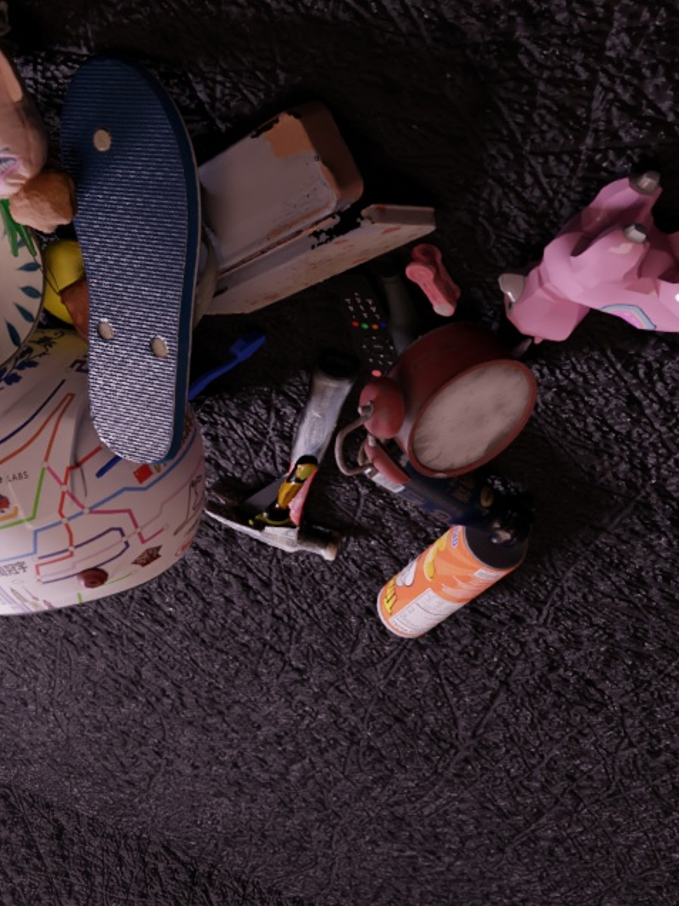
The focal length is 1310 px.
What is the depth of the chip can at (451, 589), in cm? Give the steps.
Edge pixels: (391, 633), (524, 537)
Physical span across the view: about 15.7 cm
Span in the image = sqrt((524 - 391)^2 + (633 - 537)^2) = 164 px
Depth = focal length * physical span / span in the image = 1310 * 15.7 / 164 = 125.4 cm
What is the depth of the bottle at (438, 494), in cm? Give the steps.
Edge pixels: (364, 452), (532, 526)
Physical span across the view: about 15.7 cm
Span in the image = sqrt((532 - 364)^2 + (526 - 452)^2) = 184 px
Depth = focal length * physical span / span in the image = 1310 * 15.7 / 184 = 111.8 cm
